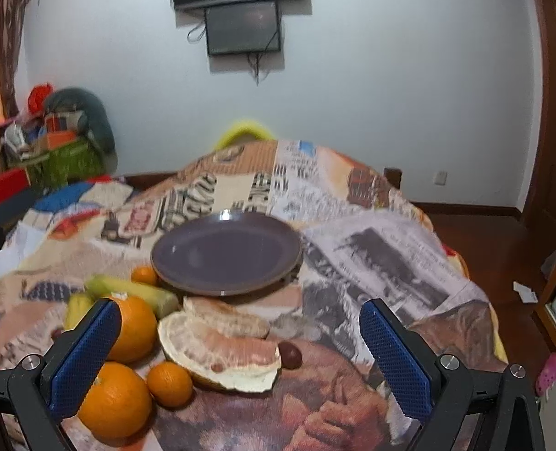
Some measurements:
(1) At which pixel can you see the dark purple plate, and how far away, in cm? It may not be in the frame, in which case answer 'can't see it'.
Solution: [226, 257], 36cm
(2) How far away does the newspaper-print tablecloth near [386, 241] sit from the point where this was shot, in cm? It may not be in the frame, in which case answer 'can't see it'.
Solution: Looks like 41cm.
